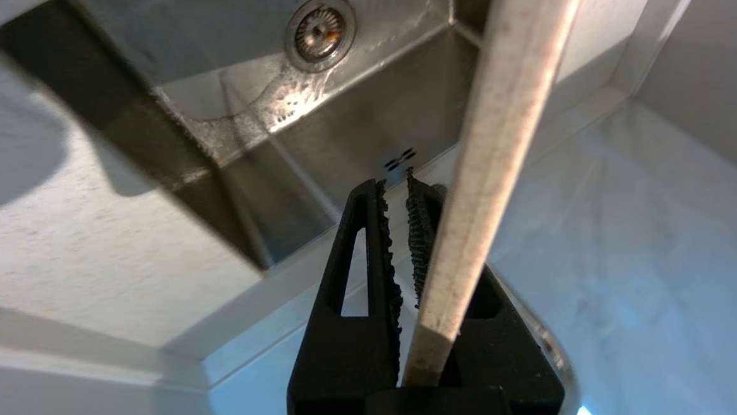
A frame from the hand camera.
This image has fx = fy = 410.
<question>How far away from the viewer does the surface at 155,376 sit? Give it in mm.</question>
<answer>Approx. 478 millimeters.</answer>
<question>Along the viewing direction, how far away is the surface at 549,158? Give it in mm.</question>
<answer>Approx. 683 millimeters.</answer>
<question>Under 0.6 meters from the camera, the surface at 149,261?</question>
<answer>Yes.</answer>
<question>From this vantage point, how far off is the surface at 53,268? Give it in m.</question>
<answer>Approx. 0.322 meters.</answer>
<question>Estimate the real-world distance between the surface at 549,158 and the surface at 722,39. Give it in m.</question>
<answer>Approx. 0.262 meters.</answer>
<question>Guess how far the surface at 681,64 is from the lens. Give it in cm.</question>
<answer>Approx. 61.4 centimeters.</answer>
